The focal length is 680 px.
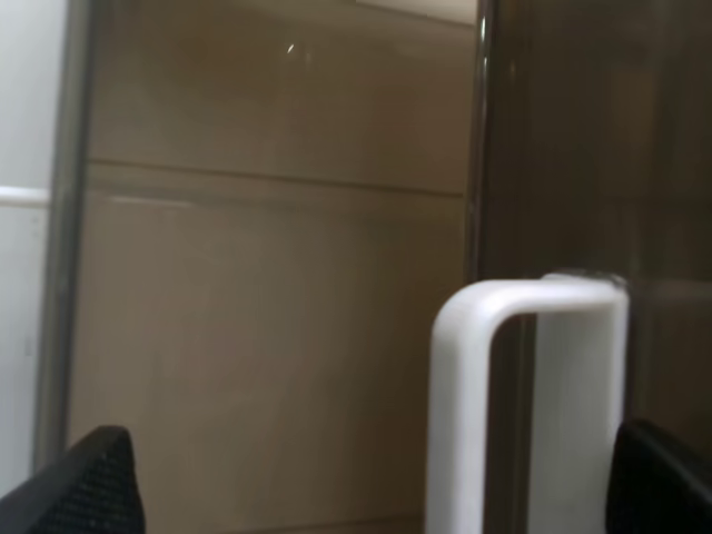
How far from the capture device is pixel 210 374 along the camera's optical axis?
0.806ft

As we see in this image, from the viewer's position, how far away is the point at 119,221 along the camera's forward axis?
0.228 metres

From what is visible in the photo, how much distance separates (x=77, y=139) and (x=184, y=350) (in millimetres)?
79

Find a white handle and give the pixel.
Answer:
[523,389]

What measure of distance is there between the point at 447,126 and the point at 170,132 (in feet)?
0.347

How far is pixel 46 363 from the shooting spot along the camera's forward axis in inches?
8.89

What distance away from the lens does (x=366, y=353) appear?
268 millimetres

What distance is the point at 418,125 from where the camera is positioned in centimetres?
26.3

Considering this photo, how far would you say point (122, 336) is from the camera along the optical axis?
0.233m

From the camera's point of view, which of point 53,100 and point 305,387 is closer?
point 53,100

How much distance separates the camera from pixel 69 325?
0.227 m

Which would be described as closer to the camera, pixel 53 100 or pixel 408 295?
pixel 53 100

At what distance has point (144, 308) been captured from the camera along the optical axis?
234mm

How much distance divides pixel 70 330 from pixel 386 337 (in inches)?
4.55

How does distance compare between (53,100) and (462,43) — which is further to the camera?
(462,43)

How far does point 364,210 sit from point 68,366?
4.63 inches

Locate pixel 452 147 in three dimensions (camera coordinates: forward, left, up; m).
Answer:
(0.269, -0.037, 0.048)

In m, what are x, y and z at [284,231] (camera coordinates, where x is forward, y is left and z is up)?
(0.249, 0.027, 0.013)
